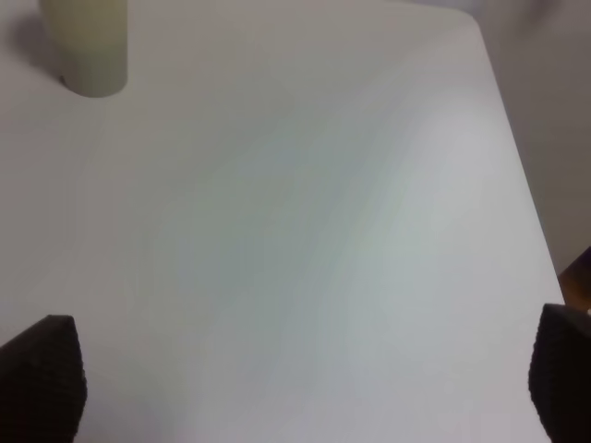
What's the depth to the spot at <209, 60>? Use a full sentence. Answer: The range from the camera to the spot at <209, 60> is 18.1 inches.
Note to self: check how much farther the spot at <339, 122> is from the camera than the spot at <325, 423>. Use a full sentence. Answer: Behind the spot at <325, 423>, at a greater camera distance, sits the spot at <339, 122>, by 5.5 inches.
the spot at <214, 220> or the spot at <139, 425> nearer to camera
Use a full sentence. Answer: Of the spot at <214, 220> and the spot at <139, 425>, nearest the camera position is the spot at <139, 425>.
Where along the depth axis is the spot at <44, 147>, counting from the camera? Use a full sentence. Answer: The camera sees the spot at <44, 147> at a depth of 15.5 inches.
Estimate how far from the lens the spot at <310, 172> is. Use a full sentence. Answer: The range from the camera to the spot at <310, 172> is 15.2 inches.
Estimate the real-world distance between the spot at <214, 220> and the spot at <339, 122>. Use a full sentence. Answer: The spot at <214, 220> and the spot at <339, 122> sit about 5.2 inches from each other.
